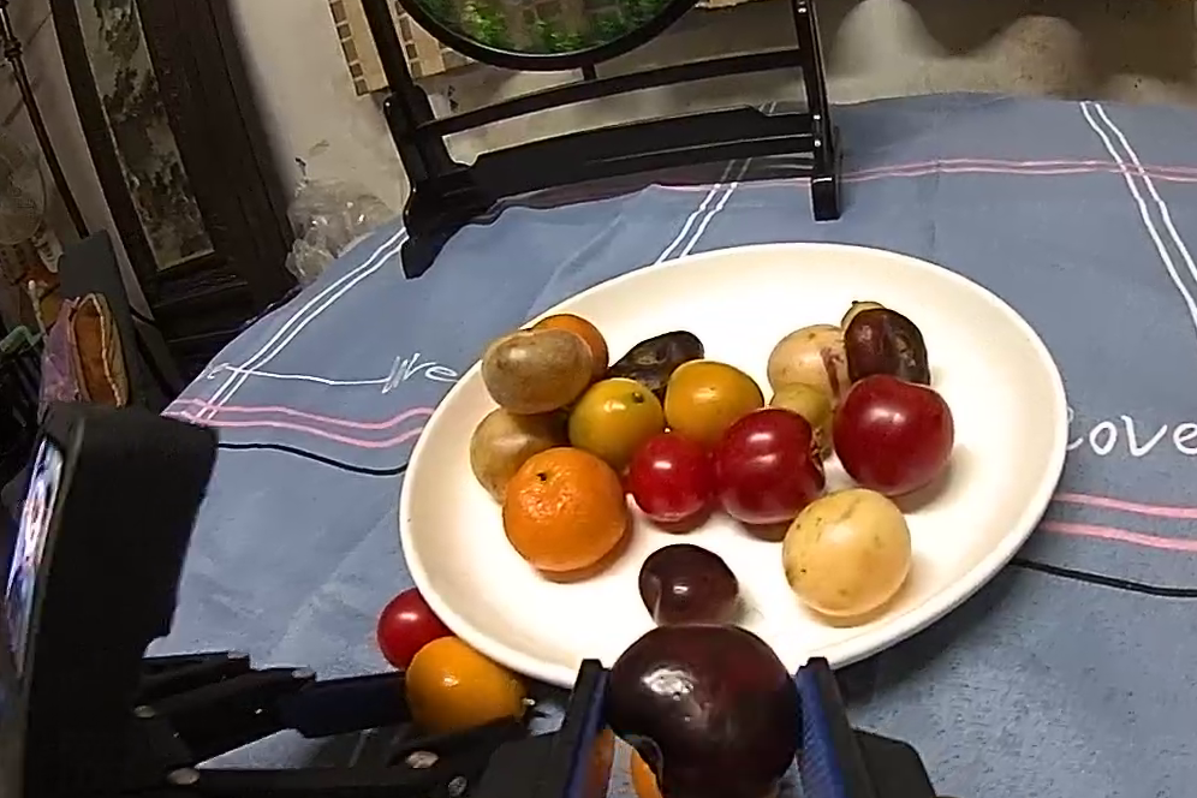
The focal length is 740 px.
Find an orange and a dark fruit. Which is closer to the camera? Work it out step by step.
Orange: pixel (569, 516), depth ≈ 24.5 cm
Dark fruit: pixel (702, 700), depth ≈ 10.1 cm
Comparison: 10.1 < 24.5
Closer: dark fruit
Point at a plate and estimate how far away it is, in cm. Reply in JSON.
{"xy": [742, 298], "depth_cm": 35.9}
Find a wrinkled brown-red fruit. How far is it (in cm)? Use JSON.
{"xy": [882, 341], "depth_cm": 26.8}
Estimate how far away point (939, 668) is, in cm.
20.7
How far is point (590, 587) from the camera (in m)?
0.256
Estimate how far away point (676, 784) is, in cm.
10.5
